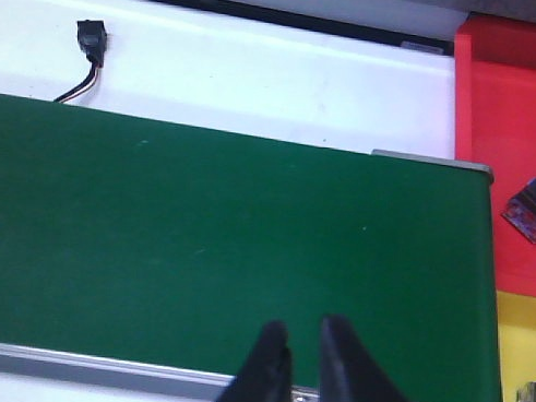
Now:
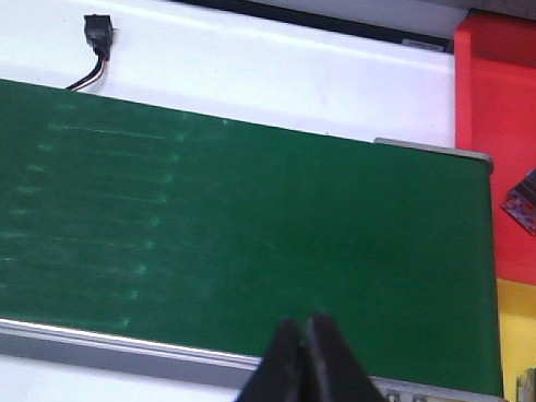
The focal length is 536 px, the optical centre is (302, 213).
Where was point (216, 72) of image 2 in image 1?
[211, 78]
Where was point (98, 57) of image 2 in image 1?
[92, 64]
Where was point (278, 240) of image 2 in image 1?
[273, 257]
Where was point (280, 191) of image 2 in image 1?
[274, 205]
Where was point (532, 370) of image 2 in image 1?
[532, 384]
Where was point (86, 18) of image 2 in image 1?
[79, 23]
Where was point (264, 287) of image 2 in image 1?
[258, 306]
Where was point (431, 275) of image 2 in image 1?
[429, 292]
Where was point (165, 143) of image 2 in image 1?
[157, 157]
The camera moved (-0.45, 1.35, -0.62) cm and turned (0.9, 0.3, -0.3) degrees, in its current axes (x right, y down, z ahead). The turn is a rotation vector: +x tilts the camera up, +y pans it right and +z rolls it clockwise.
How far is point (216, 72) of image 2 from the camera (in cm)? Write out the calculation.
Same point in image 1: (211, 78)
Lens distortion: small
With the camera's turn undone = (211, 78) rotated by (-0.9, -0.3, 0.3) degrees = (209, 86)
Shift in y = 86 - 72 = 14 px
Pixels from centre = 86 - 213 = -127 px
Depth = (focal length × move down - pixels from centre × move ahead) / shift = (536 × 1.35 - (-127) × (-0.62)) / 14 = (723.6 - 78.74) / 14 = 644.86 / 14 = 46.1 cm
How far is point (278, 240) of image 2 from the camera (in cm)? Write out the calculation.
Same point in image 1: (273, 257)
Lens distortion: small
With the camera's turn undone = (273, 257) rotated by (-0.9, -0.3, 0.3) degrees = (270, 265)
Shift in y = 265 - 240 = 25 px
Pixels from centre = 265 - 213 = 52 px
Depth = (focal length × move down - pixels from centre × move ahead) / shift = (536 × 1.35 - 52 × (-0.62)) / 25 = (723.6 - (-32.24)) / 25 = 755.84 / 25 = 30.2 cm
